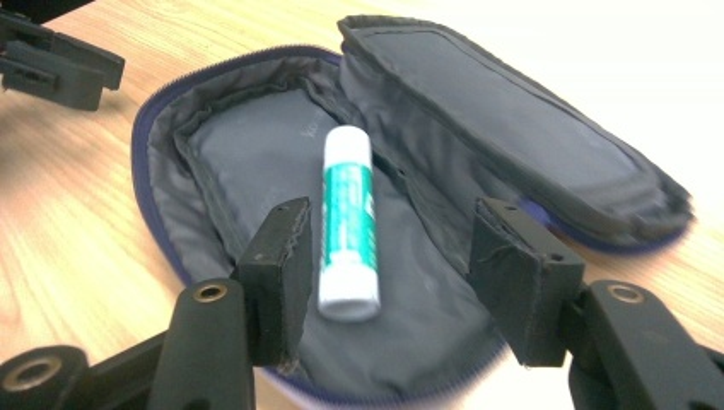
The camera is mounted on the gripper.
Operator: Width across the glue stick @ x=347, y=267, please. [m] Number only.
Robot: 0.023
